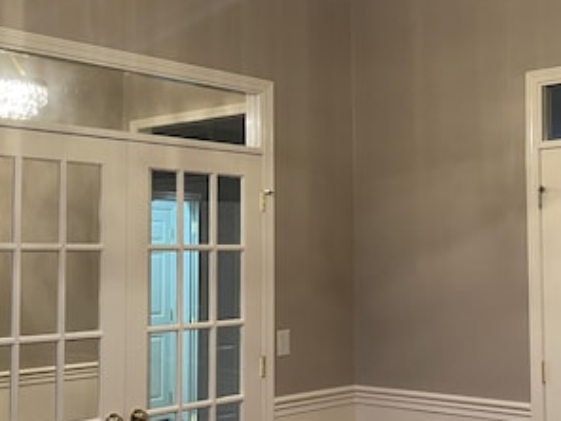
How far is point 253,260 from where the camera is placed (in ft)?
14.0

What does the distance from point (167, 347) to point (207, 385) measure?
279mm

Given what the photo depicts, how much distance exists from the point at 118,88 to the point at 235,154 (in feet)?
2.11

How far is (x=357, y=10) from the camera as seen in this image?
4.82 m

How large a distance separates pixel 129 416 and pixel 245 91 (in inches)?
61.9

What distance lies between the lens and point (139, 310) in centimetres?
384

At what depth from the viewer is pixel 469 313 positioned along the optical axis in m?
4.23

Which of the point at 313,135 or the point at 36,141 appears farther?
the point at 313,135

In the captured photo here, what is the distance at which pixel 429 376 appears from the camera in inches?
173

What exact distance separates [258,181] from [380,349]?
3.58 feet

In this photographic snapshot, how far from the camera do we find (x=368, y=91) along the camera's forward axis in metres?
4.73

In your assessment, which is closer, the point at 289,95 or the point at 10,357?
the point at 10,357

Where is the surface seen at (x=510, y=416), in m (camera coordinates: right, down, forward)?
(1.05, 0.94, 4.04)

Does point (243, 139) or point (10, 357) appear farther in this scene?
point (243, 139)

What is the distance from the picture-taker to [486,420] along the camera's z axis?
13.6 ft

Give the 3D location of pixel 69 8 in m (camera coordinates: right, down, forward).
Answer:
(-0.83, -0.80, 3.70)

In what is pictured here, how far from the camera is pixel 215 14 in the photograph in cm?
422

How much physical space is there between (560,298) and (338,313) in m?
1.22

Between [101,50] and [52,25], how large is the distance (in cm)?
23

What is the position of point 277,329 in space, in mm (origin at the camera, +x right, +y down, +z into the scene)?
(-10, 571, 4370)

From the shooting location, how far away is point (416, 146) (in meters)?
4.49
